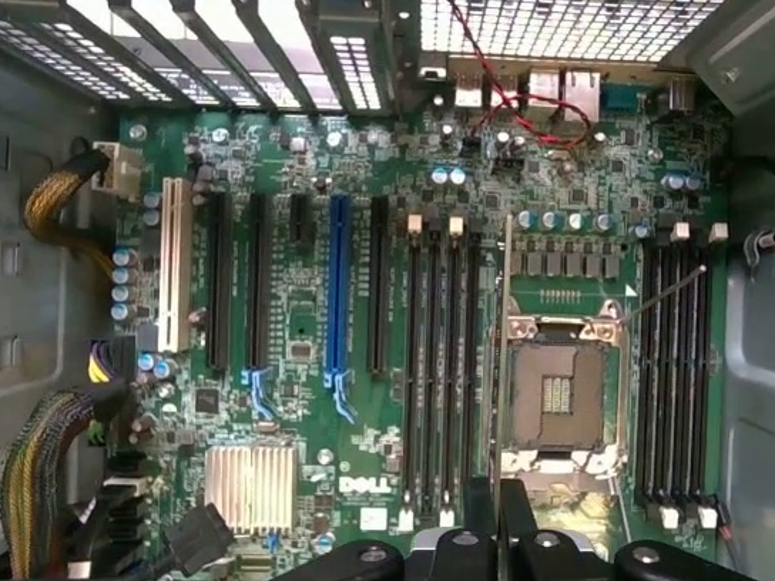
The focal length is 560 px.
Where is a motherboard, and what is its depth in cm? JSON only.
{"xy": [379, 313], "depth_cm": 28.7}
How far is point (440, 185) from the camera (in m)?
0.295
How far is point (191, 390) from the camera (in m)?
0.290
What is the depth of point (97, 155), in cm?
23.7
